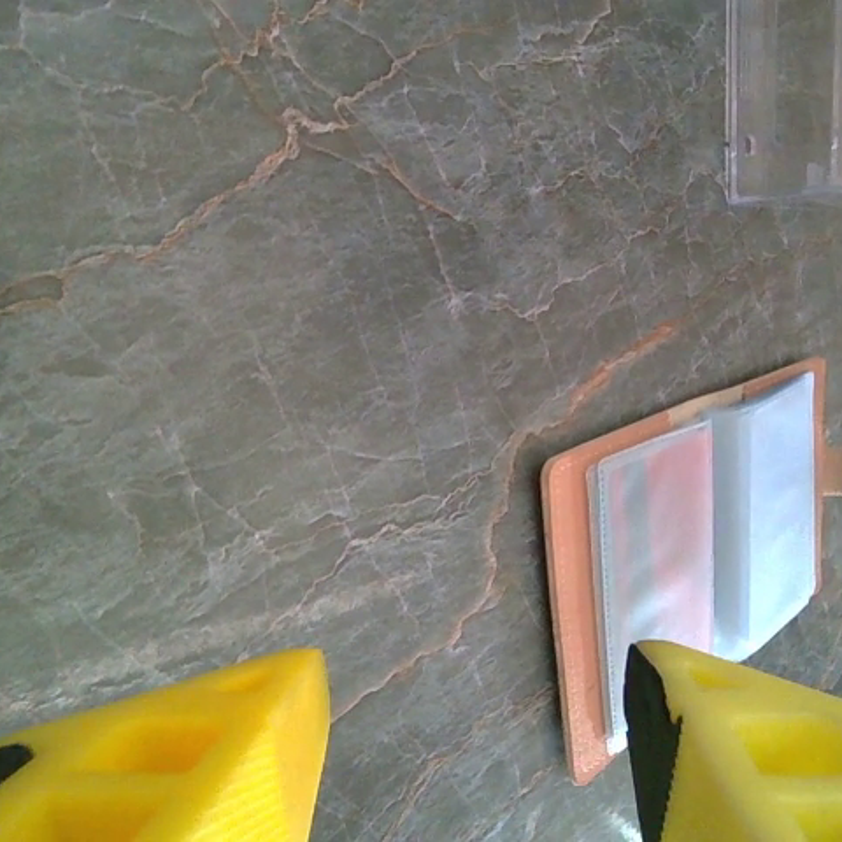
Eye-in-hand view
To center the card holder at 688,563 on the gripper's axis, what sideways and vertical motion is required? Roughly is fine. Right: 0.07 m, down: 0.07 m
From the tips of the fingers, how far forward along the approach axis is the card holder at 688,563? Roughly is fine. 0.11 m
